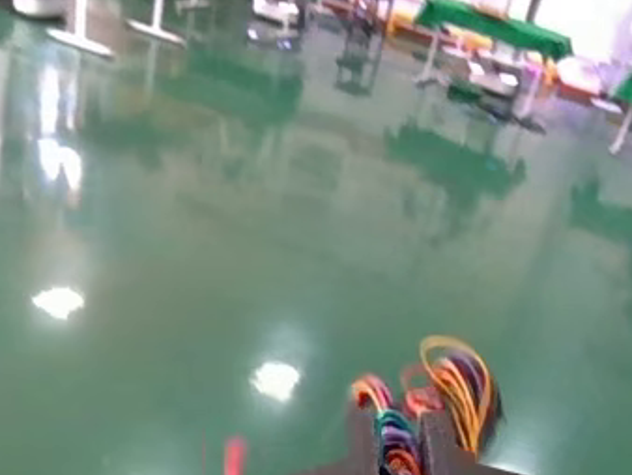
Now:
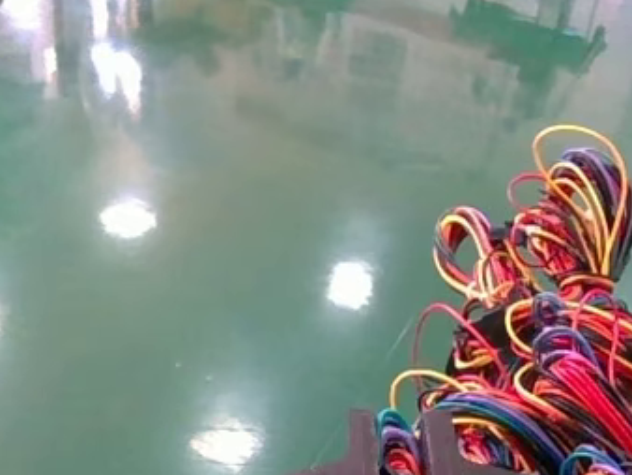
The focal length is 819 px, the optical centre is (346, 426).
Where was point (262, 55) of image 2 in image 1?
[204, 159]
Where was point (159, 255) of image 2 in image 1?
[89, 345]
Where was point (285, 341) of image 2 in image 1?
[212, 439]
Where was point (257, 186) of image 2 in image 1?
[193, 286]
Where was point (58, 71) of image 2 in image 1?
[3, 162]
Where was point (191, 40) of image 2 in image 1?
[136, 140]
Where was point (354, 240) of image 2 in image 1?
[283, 344]
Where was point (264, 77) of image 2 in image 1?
[205, 180]
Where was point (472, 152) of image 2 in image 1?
[398, 268]
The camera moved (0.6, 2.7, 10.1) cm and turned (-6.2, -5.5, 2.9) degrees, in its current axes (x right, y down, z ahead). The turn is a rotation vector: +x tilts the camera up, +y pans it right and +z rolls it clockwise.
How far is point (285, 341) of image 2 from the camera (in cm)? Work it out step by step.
Same point in image 1: (212, 439)
Lens distortion: small
Without the rotation = (212, 439) rotated by (6.2, 5.5, -2.9) degrees = (290, 355)
Disparity in y = 355 − 341 = 14 px
Pixels from centre = 355 − 426 = -71 px
Depth = (focal length × move down − pixels from centre × move ahead) ÷ disparity = (819 × 2.7 − (-71) × 10.1) ÷ 14 = (2211.3 − (-717.1)) ÷ 14 = 2928.4 ÷ 14 = 209.2 cm
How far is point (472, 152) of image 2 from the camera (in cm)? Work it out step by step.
Same point in image 1: (398, 268)
Lens distortion: small
Without the rotation = (398, 268) rotated by (6.2, 5.5, -2.9) degrees = (470, 167)
Disparity in y = 167 − 152 = 15 px
Pixels from centre = 167 − 426 = -259 px
Depth = (focal length × move down − pixels from centre × move ahead) ÷ disparity = (819 × 2.7 − (-259) × 10.1) ÷ 15 = (2211.3 − (-2615.9)) ÷ 15 = 4827.2 ÷ 15 = 321.8 cm
